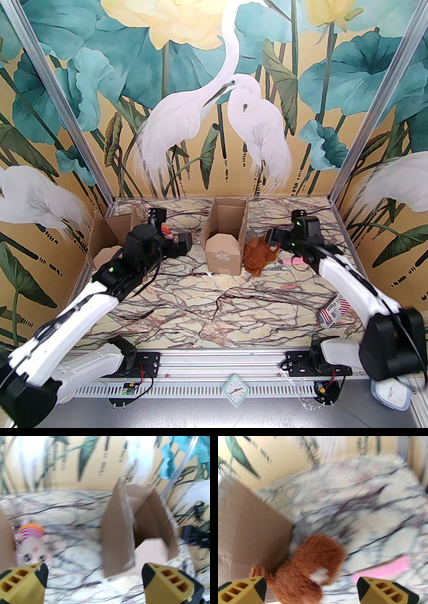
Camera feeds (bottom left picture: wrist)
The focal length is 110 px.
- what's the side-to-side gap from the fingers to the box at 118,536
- 6.6 cm to the right.
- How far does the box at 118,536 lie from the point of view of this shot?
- 25.8 cm.
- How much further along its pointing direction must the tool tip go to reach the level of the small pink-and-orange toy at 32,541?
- 14.7 cm.
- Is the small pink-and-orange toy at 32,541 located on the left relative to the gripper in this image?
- Yes.
